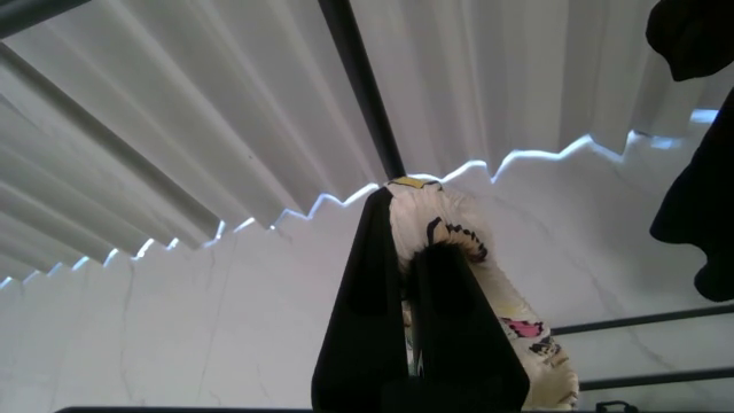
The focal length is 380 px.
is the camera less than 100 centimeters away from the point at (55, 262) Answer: No.
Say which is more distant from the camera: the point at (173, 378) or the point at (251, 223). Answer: The point at (251, 223).
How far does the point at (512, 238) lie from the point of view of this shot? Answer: 118.8 centimeters.
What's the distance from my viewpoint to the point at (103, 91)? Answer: 99.2 centimeters.
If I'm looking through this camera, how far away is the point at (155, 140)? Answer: 116.1 centimeters.
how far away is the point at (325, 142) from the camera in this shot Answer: 116.8 centimeters.
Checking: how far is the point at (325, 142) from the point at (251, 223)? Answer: 57.7 centimeters.
